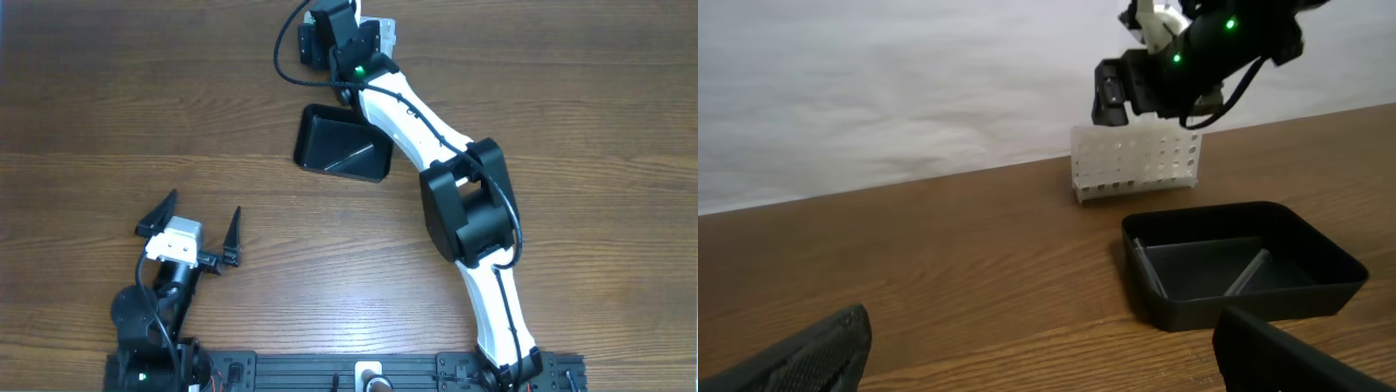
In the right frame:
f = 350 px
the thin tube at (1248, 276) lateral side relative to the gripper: Right.
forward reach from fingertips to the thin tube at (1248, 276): 21.9 cm.
